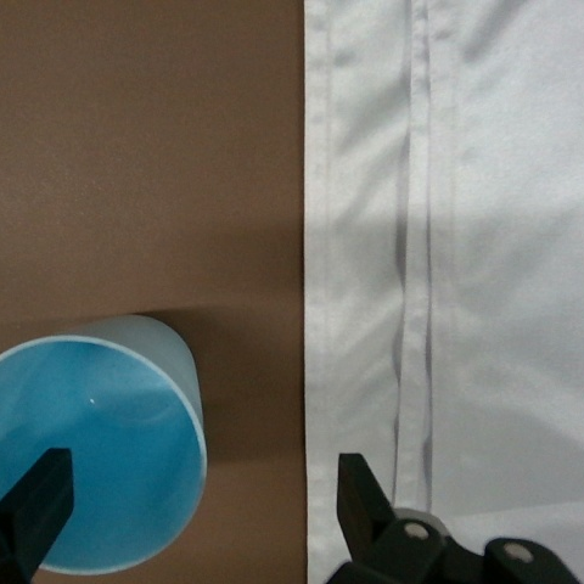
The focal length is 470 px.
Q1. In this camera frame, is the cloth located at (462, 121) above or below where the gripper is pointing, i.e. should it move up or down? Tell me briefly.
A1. Up, toward the cloth located at (462, 121).

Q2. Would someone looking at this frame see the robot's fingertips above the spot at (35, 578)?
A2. Yes.

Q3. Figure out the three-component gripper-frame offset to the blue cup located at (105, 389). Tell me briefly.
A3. Approximately 50 mm to the left, 15 mm up and 55 mm forward.

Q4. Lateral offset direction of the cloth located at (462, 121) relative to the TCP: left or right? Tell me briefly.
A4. Right!

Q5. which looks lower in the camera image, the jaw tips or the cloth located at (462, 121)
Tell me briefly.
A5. In the camera image, the jaw tips appear lower than the cloth located at (462, 121).

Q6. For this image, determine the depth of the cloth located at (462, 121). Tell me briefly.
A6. Somewhere near 199 mm.

